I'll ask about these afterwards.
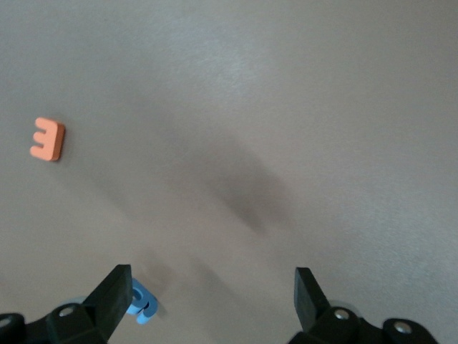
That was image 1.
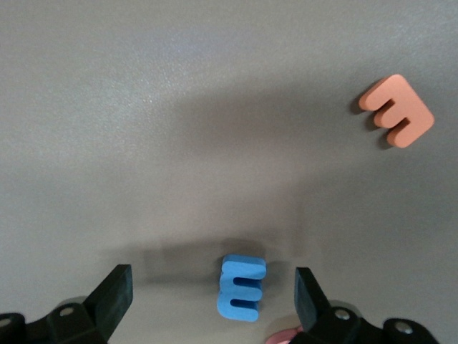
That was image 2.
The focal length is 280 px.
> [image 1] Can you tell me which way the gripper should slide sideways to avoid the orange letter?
right
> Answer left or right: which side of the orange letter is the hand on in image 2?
left
